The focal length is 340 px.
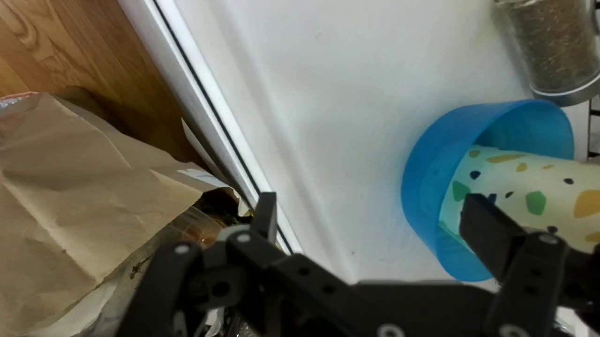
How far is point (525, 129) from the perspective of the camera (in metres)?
0.234

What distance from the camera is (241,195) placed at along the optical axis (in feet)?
1.247

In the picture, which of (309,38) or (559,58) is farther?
(559,58)

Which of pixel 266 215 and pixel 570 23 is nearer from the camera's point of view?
pixel 266 215

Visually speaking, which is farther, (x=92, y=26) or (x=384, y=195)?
(x=92, y=26)

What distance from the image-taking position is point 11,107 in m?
0.485

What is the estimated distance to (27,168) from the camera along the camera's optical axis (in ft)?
1.152

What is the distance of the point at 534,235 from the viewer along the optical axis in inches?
4.65

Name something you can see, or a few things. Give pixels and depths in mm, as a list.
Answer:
- paper bag (70, 201): 316 mm
- bowl (424, 173): 208 mm

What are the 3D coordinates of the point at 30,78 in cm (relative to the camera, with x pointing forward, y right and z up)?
(91.3, -71.9, 24.2)

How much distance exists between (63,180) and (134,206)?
0.279 feet

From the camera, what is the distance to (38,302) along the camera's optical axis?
25.0 cm

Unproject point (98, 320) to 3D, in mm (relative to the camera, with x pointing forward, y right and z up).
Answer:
(413, -244, -182)

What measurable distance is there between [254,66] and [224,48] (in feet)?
0.054

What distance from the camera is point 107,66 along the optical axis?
97.3 cm

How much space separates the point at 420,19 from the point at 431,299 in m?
0.169

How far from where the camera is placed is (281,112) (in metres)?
0.185

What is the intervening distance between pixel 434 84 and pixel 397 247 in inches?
4.69
